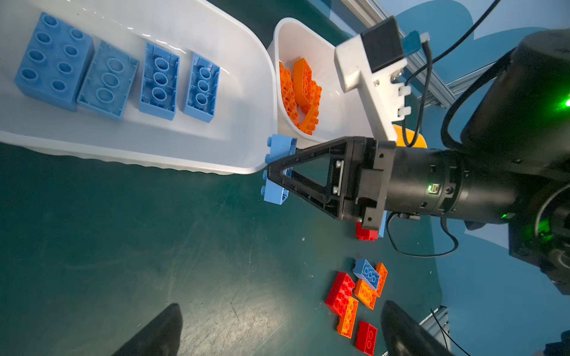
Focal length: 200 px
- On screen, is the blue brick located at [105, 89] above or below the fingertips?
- above
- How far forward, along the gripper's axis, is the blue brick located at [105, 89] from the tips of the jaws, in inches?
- ~5.5 inches
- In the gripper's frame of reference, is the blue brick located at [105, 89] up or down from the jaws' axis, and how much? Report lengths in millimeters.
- up: 82 millimeters
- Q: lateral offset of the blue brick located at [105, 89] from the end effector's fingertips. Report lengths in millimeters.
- left: 161 millimeters
